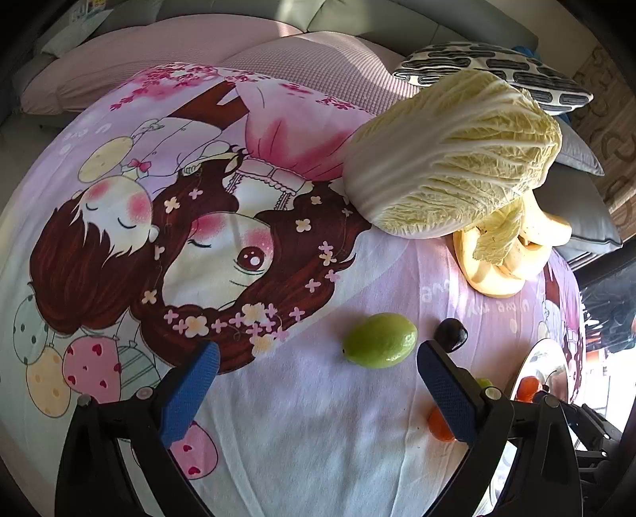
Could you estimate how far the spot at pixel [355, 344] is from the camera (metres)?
0.153m
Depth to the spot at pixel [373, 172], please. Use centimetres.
15.3cm
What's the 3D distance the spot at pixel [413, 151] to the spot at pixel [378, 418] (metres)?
0.185m
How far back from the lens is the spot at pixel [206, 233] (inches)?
6.7in
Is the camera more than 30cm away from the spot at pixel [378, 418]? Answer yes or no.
No
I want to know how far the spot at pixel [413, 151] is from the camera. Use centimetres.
12.3cm
